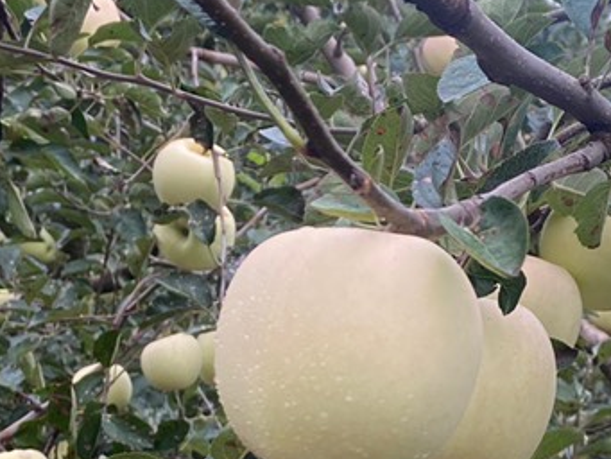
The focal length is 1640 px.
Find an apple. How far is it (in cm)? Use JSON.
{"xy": [348, 354], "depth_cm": 46.0}
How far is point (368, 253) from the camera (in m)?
0.46
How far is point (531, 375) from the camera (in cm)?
53.4
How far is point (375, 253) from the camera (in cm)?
46.2
